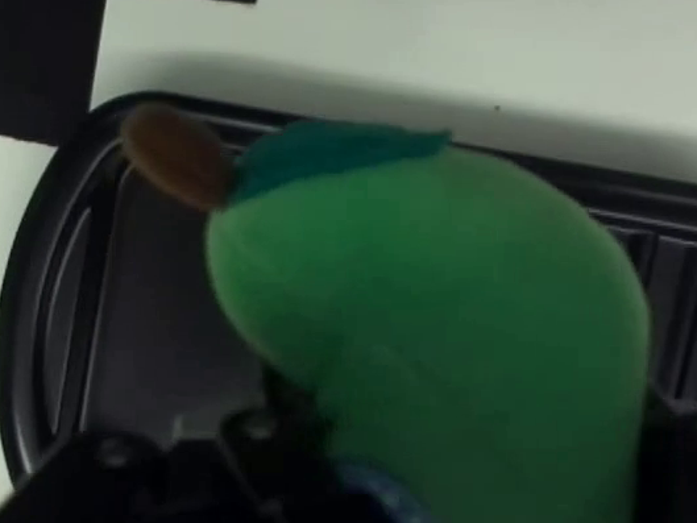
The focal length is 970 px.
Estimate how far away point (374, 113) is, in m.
0.322
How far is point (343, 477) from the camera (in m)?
0.124
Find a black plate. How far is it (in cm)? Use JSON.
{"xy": [120, 355], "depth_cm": 33.7}
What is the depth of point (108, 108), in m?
0.309
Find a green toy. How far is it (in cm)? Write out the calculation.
Location: (426, 286)
Opposite edges: (303, 389), (564, 195)
Size in pixels = √((564 − 303)² + (389 − 195)²) = 325 px
Real size ≈ 4.7 cm
Depth = focal length × real size ÷ size in pixels = 970 × 4.7 ÷ 325 = 14.0 cm
